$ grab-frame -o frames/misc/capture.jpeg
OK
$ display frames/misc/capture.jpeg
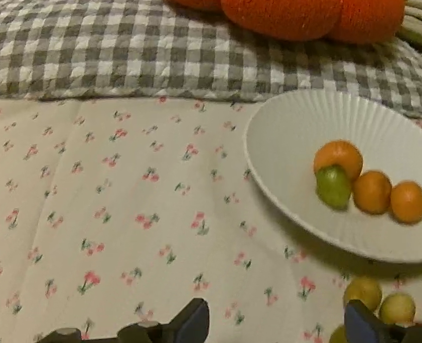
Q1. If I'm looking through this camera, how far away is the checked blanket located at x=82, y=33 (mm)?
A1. 383 millimetres

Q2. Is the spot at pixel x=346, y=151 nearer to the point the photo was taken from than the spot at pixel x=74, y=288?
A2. nope

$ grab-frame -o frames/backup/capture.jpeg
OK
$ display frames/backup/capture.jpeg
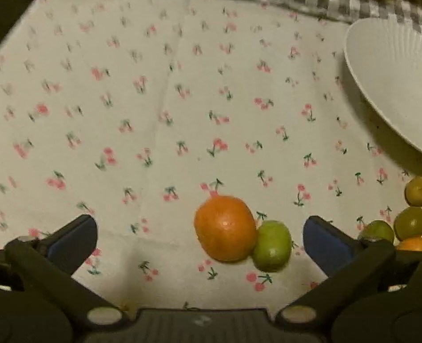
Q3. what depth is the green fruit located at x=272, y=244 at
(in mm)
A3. 209 millimetres

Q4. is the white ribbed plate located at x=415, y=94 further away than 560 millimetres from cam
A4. nope

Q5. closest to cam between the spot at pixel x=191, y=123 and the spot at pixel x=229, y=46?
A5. the spot at pixel x=191, y=123

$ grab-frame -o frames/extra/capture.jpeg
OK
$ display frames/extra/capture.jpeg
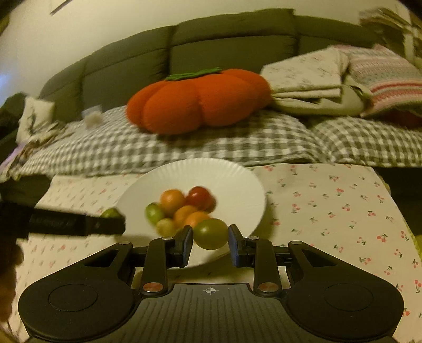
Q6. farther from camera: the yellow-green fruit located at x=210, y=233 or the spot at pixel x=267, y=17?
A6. the spot at pixel x=267, y=17

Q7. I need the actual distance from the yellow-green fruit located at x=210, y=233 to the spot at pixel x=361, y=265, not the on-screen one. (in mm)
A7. 193 millimetres

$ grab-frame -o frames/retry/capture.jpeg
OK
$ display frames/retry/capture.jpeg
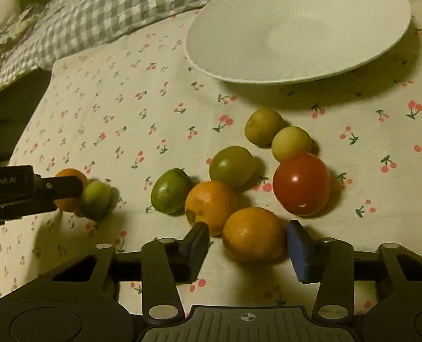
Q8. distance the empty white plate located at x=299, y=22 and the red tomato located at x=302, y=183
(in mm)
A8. 200 millimetres

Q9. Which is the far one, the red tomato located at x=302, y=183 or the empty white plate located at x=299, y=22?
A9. the empty white plate

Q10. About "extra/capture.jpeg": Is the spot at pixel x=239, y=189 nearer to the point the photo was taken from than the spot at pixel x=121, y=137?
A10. yep

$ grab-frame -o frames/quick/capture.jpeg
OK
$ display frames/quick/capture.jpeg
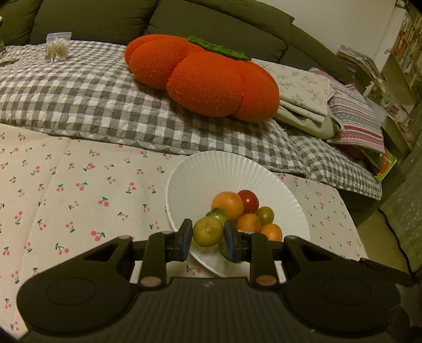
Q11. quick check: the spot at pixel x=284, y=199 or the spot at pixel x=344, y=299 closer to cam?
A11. the spot at pixel x=344, y=299

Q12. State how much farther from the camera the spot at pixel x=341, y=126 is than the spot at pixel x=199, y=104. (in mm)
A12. 199 millimetres

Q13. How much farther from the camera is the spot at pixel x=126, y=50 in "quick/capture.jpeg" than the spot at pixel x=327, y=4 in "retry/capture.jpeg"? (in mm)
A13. 84 millimetres

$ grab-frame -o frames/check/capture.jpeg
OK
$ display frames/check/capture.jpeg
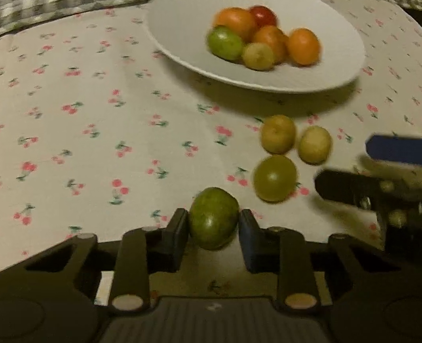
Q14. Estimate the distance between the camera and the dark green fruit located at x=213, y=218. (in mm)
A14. 150 millimetres

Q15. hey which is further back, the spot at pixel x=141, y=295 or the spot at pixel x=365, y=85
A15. the spot at pixel x=365, y=85

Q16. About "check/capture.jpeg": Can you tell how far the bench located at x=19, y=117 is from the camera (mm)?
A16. 214 millimetres

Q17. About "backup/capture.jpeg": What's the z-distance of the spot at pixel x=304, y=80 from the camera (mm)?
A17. 305 millimetres

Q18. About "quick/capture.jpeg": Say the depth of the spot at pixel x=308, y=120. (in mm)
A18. 523 millimetres

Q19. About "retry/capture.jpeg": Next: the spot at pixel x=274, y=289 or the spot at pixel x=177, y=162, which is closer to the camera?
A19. the spot at pixel x=274, y=289

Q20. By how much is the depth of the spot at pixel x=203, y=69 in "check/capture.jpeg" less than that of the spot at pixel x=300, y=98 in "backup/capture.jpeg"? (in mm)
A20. 96 millimetres

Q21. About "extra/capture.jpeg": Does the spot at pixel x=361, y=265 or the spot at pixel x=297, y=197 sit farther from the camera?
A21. the spot at pixel x=297, y=197

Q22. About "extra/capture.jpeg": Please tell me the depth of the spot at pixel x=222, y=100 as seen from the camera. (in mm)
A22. 348 millimetres

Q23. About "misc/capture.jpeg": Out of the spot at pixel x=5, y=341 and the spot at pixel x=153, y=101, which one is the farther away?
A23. the spot at pixel x=153, y=101

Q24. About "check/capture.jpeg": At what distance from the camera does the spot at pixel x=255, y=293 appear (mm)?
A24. 159 millimetres

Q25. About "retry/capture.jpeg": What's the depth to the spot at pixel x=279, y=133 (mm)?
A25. 187 millimetres

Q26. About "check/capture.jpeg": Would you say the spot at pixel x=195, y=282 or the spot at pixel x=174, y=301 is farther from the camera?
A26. the spot at pixel x=195, y=282

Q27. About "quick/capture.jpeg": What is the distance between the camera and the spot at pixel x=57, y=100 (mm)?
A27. 239 millimetres

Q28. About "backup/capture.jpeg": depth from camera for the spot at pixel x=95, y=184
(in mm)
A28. 230 millimetres

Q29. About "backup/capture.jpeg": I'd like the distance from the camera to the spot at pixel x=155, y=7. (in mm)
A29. 339 millimetres

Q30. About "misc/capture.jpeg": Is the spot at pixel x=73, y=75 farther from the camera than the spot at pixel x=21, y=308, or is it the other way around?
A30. the spot at pixel x=73, y=75

